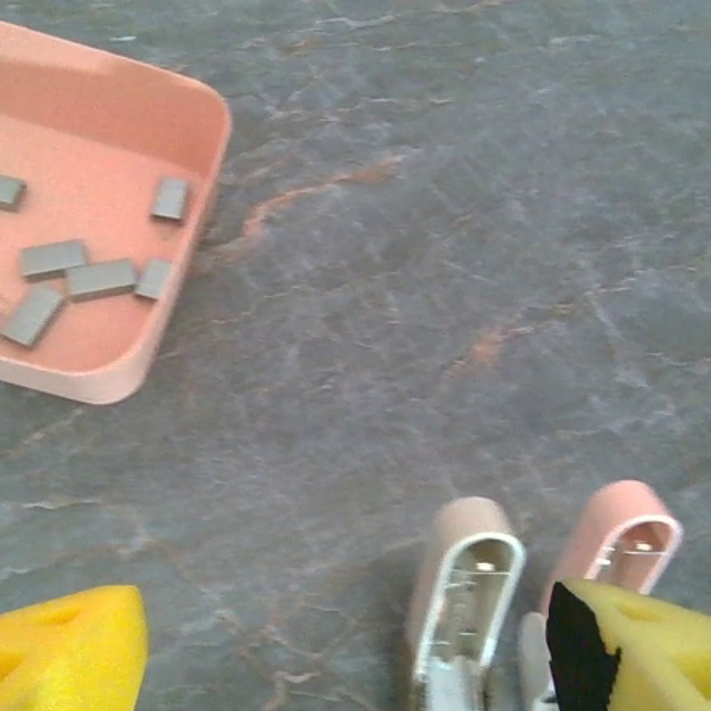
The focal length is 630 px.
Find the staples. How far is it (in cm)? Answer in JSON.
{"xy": [51, 260], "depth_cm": 24.2}
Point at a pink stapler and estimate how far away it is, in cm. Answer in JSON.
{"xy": [627, 541], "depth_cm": 18.3}
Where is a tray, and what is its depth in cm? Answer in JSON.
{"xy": [107, 382], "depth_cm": 20.5}
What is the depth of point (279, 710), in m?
0.200
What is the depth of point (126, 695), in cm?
8.8
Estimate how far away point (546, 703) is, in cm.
20.3
